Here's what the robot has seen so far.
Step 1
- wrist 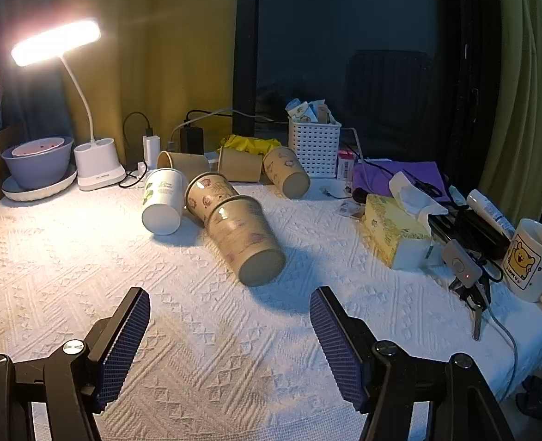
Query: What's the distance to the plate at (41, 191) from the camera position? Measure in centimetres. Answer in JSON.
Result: {"estimate_cm": 39.4}
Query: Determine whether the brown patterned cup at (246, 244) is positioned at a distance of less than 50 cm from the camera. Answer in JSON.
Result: {"estimate": true}
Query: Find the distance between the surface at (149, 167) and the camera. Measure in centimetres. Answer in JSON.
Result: {"estimate_cm": 51.4}
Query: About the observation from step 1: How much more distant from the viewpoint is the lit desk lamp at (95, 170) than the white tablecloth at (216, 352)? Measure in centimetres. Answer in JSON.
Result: {"estimate_cm": 27.7}
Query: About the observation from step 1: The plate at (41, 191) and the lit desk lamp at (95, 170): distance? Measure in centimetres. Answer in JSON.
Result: {"estimate_cm": 12.7}
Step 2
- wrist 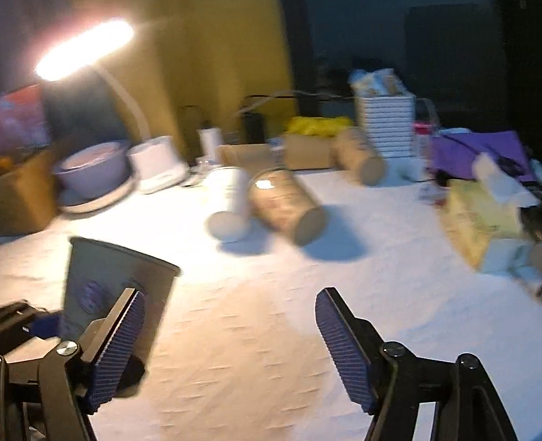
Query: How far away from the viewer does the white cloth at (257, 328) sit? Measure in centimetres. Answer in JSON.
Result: {"estimate_cm": 24.4}
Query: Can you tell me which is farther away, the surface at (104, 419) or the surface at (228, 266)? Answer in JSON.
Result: {"estimate": "surface at (228, 266)"}
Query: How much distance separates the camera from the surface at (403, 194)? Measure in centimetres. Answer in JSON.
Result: {"estimate_cm": 38.8}
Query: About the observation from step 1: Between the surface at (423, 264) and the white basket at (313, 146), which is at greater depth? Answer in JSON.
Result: {"estimate": "white basket at (313, 146)"}
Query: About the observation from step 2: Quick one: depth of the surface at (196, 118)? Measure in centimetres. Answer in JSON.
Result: {"estimate_cm": 52.1}
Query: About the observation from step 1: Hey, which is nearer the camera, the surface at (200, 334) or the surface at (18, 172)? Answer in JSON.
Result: {"estimate": "surface at (200, 334)"}
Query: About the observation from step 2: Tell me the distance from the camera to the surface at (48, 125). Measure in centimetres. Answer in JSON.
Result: {"estimate_cm": 47.5}
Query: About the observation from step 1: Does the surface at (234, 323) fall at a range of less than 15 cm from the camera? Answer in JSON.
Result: {"estimate": false}
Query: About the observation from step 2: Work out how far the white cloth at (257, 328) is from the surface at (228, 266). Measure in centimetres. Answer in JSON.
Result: {"estimate_cm": 9.4}
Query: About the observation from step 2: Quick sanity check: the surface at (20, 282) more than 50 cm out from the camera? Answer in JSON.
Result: {"estimate": false}
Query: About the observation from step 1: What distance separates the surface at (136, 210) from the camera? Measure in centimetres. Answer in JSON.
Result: {"estimate_cm": 41.8}
